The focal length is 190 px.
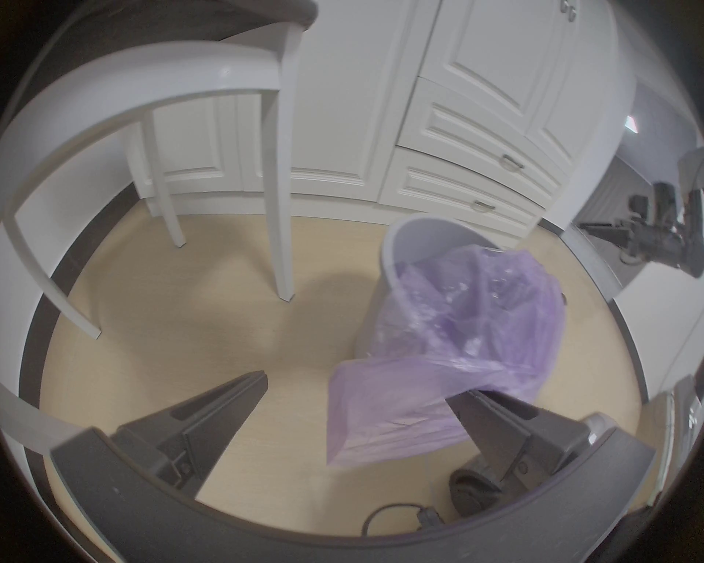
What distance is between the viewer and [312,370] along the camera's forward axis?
307mm

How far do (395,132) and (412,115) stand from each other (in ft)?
0.20

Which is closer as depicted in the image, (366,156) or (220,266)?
(220,266)

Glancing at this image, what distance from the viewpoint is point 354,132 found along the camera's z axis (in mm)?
392

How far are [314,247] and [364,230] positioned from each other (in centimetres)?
18.7

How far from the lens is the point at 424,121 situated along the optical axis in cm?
36.5

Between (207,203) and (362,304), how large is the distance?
567 mm

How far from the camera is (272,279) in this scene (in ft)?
1.34

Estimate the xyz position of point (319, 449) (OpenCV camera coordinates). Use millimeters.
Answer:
(-48, 256, 229)

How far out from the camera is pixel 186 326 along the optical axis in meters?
0.30

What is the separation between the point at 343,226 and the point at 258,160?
313mm

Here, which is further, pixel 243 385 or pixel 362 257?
pixel 362 257

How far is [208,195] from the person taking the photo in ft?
1.52

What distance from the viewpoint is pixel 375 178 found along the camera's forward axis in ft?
1.63

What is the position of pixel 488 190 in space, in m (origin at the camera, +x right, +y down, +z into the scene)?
(0.475, -0.317, 0.526)

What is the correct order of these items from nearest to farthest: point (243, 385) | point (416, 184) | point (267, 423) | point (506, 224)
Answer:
1. point (243, 385)
2. point (267, 423)
3. point (416, 184)
4. point (506, 224)

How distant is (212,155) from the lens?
14.65 inches

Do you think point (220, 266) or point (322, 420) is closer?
point (322, 420)

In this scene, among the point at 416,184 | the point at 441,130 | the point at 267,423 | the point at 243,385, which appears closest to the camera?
the point at 243,385

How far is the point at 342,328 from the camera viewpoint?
14.53 inches

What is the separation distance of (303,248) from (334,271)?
114 mm

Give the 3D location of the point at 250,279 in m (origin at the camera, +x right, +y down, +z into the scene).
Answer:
(-0.227, -0.007, 0.396)

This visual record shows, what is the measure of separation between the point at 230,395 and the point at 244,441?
272 mm
